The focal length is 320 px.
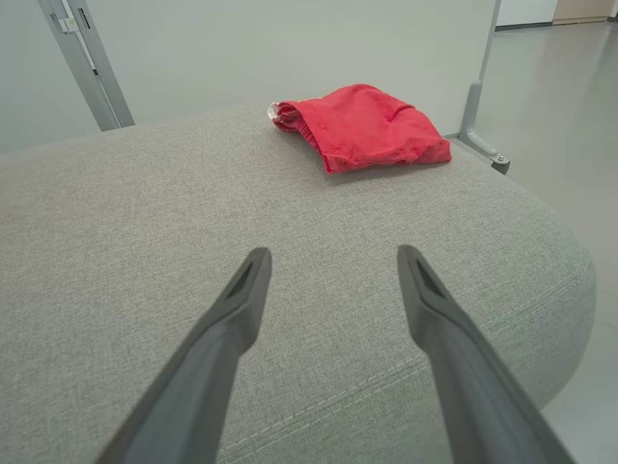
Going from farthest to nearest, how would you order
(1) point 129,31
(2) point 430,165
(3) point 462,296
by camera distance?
(1) point 129,31 → (2) point 430,165 → (3) point 462,296

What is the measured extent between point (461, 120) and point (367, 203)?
3.156 feet

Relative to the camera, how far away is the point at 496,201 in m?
0.287

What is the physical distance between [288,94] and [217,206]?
0.595 m

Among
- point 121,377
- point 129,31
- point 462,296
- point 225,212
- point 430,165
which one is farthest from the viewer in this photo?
point 129,31

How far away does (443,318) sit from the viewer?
3.10 inches

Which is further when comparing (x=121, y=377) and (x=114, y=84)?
(x=114, y=84)

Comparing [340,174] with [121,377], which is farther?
[340,174]

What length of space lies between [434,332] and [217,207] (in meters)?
0.230

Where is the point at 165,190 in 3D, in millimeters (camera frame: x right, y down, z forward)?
(-132, -38, 295)

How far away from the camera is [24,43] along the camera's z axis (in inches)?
21.82

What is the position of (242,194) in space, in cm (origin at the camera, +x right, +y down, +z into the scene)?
(-6.0, -3.4, 28.9)

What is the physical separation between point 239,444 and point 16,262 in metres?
0.215

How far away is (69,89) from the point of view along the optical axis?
62.1 cm

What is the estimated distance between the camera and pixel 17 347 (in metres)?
0.190

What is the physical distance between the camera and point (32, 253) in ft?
0.796

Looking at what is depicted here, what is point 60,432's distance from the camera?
162mm

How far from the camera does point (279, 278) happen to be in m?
0.223

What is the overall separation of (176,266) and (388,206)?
0.177 metres

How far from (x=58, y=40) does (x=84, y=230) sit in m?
0.543

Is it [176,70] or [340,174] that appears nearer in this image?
[340,174]

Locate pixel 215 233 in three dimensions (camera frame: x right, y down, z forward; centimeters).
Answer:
(-7.3, 0.1, 25.3)

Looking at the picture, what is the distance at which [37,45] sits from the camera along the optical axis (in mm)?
564
